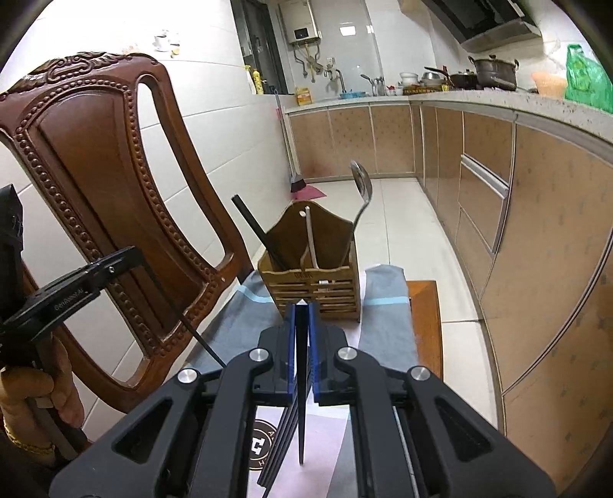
- real distance the point at (397, 264) to the point at (234, 94): 134.4 cm
- farther from lens, the point at (411, 270) or the point at (305, 223): the point at (411, 270)
- larger camera distance the point at (401, 89) or the point at (397, 264): the point at (401, 89)
- est. distance the point at (401, 89) to the point at (411, 270): 166.2 cm
